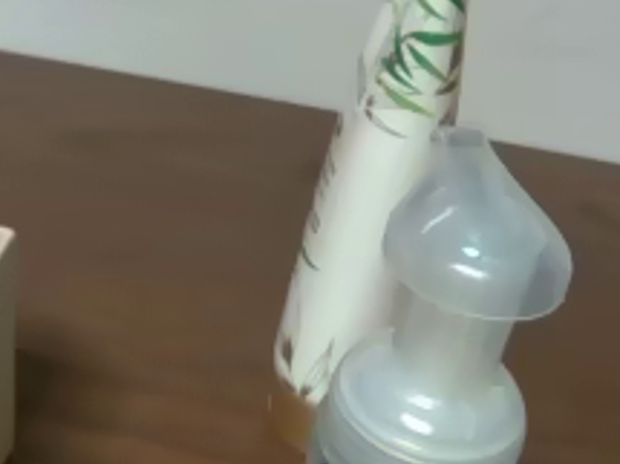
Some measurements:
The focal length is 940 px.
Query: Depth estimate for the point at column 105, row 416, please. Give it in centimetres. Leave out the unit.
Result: 34.2
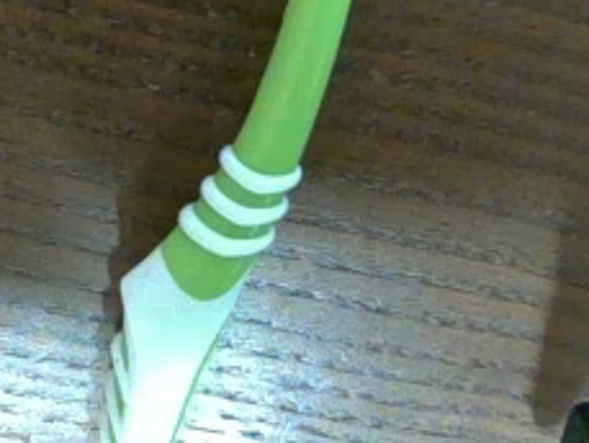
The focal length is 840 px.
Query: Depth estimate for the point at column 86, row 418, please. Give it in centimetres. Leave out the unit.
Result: 10.0
